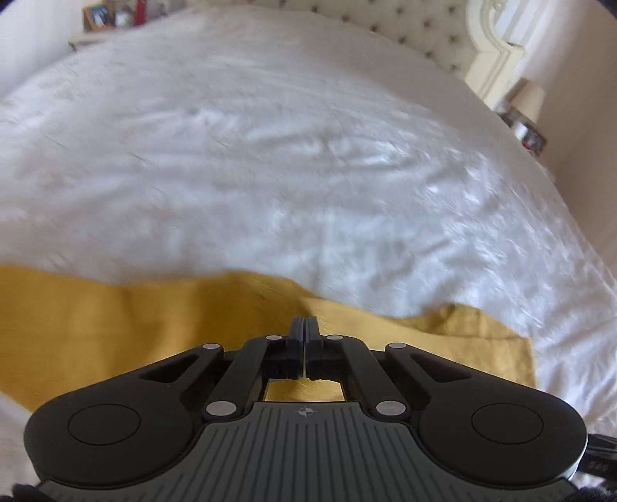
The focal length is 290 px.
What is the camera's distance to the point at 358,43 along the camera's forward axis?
95.0 centimetres

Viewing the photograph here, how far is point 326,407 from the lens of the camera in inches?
2.42

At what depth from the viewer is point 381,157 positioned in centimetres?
46.5

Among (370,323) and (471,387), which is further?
(370,323)

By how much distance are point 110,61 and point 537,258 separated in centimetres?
106.1

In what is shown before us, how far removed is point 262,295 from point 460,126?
89.8 centimetres

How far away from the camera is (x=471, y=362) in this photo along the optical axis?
27.1 cm

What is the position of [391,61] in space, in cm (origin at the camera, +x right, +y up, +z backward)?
(35.7, 80.9, -94.5)

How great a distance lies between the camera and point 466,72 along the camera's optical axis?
117.3 centimetres

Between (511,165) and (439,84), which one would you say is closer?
(511,165)

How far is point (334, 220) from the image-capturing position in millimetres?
337

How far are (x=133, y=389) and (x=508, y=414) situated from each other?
0.098m

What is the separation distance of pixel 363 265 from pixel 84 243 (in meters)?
0.298

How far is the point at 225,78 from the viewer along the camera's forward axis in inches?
19.96

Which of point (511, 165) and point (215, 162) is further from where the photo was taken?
point (511, 165)

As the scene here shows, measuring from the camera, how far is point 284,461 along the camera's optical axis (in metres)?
0.045

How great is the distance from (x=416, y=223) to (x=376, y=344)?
0.661 feet

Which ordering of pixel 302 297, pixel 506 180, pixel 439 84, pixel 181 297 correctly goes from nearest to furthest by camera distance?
1. pixel 181 297
2. pixel 302 297
3. pixel 506 180
4. pixel 439 84

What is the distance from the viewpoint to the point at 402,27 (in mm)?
1041

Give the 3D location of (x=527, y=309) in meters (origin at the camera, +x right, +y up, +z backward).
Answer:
(0.365, -0.084, -0.360)

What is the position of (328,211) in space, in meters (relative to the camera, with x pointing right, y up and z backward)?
(0.029, 0.056, -0.343)

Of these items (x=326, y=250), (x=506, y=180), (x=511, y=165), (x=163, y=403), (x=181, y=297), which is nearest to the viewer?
(x=163, y=403)

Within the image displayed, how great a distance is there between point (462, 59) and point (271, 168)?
1532mm
